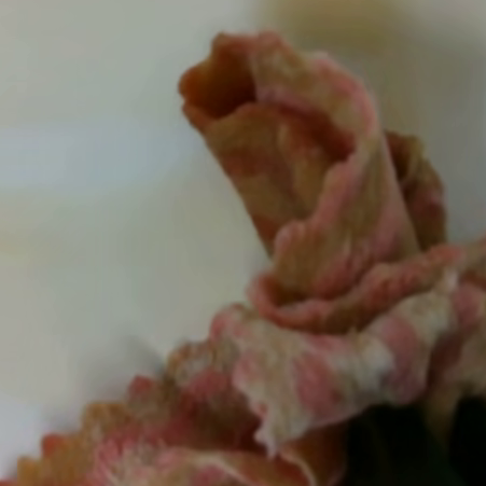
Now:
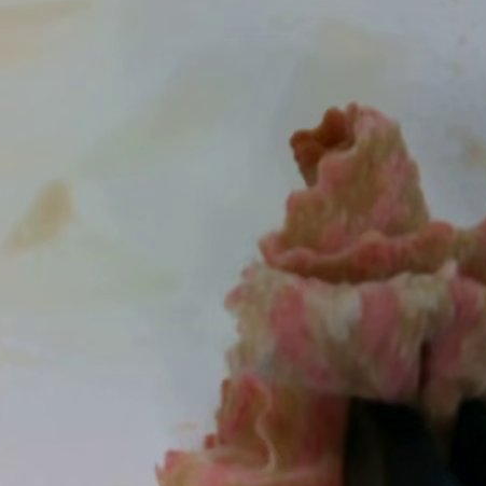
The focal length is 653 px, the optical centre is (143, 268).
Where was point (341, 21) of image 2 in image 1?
out of view
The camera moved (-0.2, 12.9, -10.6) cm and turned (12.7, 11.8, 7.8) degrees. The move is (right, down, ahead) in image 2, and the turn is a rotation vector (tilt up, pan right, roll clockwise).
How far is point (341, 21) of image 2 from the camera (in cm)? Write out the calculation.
Match in image 1: out of view, so can't triangulate
Depth ≈ 25.4 cm
